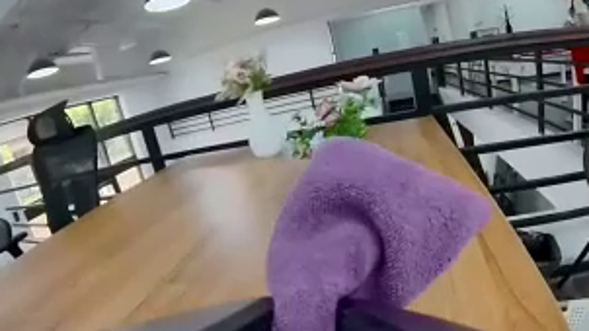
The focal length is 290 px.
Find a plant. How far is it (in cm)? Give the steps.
Pixel: (248, 74)
Endpoints: (222, 83), (267, 73)
Size in pixels = √((267 - 222)² + (83 - 73)²) = 46 px
True size ≈ 13.3 cm
Depth = focal length × true size / size in pixels = 290 × 13.3 / 46 = 83.8 cm
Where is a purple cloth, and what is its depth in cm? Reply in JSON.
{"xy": [369, 222], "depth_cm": 10.6}
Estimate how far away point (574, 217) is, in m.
0.980
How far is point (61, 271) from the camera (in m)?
0.441
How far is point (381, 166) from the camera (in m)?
0.111
